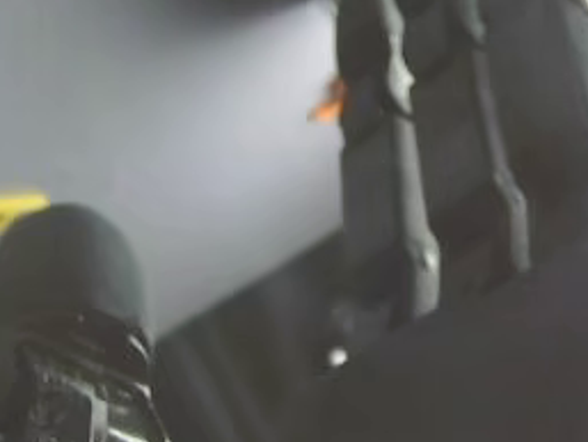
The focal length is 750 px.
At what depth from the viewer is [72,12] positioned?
17.38 inches

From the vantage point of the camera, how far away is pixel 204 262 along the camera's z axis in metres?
0.913

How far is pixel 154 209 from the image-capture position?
2.346 ft

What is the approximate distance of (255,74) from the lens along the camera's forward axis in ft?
1.993

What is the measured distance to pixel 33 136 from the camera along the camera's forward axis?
522 mm

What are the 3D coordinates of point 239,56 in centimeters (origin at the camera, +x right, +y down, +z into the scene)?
(-4.1, -12.4, 57.4)

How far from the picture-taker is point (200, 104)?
60.3 centimetres

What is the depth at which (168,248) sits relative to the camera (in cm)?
81.4

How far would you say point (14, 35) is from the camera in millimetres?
434

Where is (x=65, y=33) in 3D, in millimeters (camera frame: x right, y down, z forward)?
(-128, -108, 452)

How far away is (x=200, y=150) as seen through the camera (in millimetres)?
670
